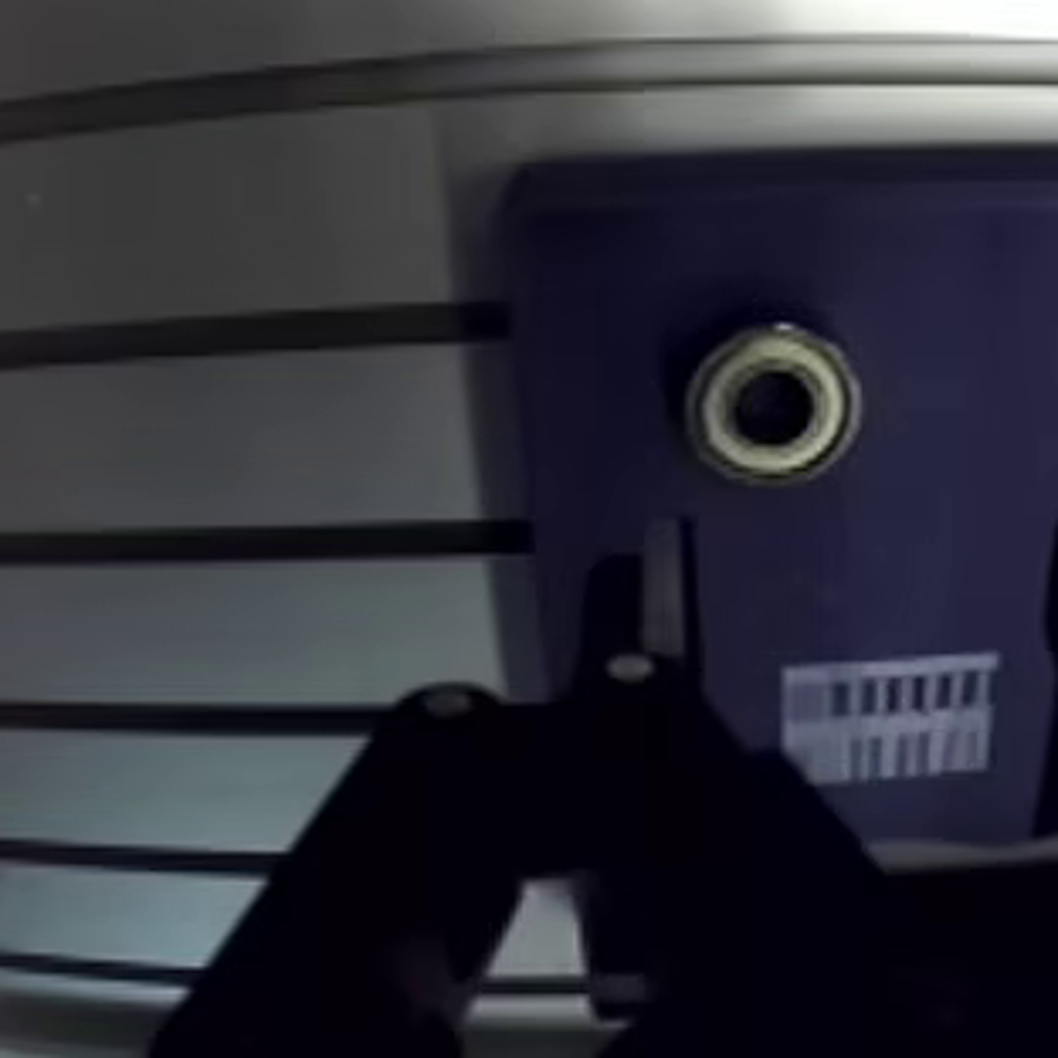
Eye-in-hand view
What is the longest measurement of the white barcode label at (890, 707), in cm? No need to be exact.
5 cm
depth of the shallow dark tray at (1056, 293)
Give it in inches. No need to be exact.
10 in
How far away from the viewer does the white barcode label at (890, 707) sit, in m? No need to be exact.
0.29 m
